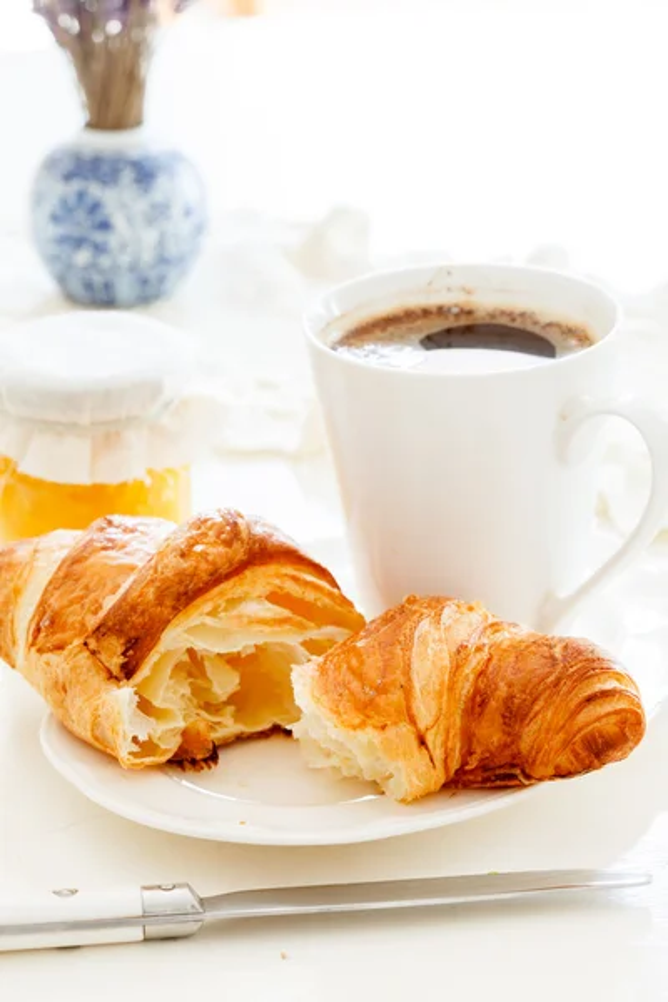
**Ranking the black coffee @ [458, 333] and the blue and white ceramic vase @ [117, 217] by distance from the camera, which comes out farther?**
The blue and white ceramic vase

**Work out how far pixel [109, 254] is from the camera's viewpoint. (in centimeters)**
101.1 cm

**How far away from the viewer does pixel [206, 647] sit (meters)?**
0.616 m

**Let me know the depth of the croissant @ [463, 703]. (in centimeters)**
59.6 cm

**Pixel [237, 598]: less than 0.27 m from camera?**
No

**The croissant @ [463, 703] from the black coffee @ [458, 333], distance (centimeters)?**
13.6 cm

